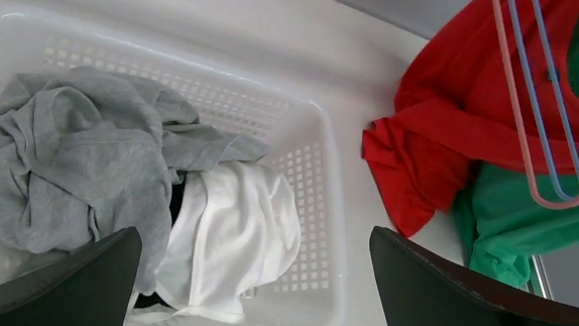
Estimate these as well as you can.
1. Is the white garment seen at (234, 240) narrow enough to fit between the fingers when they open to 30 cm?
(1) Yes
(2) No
(1) Yes
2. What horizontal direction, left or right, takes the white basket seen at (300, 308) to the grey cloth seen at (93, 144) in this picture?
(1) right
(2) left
(2) left
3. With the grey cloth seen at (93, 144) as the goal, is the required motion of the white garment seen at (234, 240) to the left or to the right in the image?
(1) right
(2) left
(2) left
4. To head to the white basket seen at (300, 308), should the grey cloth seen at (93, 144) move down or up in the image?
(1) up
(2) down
(2) down
